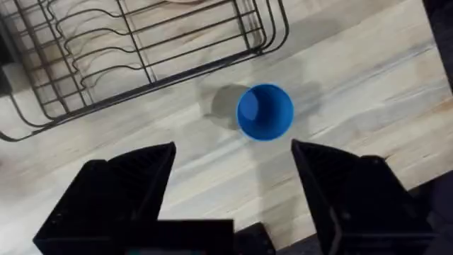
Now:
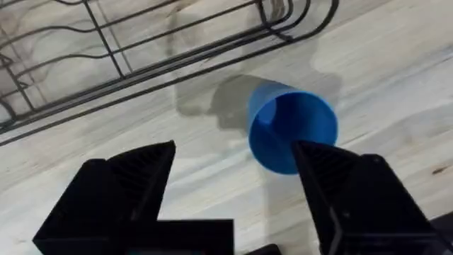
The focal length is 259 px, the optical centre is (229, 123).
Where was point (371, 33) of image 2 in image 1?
[321, 57]
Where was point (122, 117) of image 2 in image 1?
[147, 114]
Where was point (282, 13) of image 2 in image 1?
[260, 42]
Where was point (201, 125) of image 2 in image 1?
[204, 120]
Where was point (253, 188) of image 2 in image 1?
[242, 172]
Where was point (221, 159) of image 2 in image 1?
[218, 147]
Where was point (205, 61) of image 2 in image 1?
[207, 75]
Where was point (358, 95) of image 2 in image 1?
[317, 100]
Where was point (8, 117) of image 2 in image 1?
[64, 113]
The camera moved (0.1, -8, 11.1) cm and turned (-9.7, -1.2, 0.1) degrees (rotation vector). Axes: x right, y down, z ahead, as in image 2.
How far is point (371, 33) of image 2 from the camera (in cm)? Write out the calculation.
Same point in image 1: (321, 57)
Lens distortion: small
Corrected for the turn = (321, 57) rotated by (9.7, 1.2, -0.1) degrees = (333, 7)
Parallax in x = 333 - 371 = -38 px
Pixels from centre = 333 - 229 = 104 px
Depth = (focal length × move right - pixels from centre × move ahead) / parallax = (259 × 0.1 - 104 × 11.1) / (-38) = (25.9 - 1154.4) / (-38) = -1128.5 / (-38) = 29.7 cm
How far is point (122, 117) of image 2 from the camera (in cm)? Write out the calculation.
Same point in image 1: (147, 114)
Lens distortion: small
Corrected for the turn = (147, 114) rotated by (9.7, 1.2, -0.1) degrees = (151, 70)
Parallax in y = 70 - 117 = -47 px
Pixels from centre = 70 - 123 = -53 px
Depth = (focal length × move down - pixels from centre × move ahead) / parallax = (259 × (-8) - (-53) × 11.1) / (-47) = (-2072 - (-588.3)) / (-47) = -1483.7 / (-47) = 31.6 cm
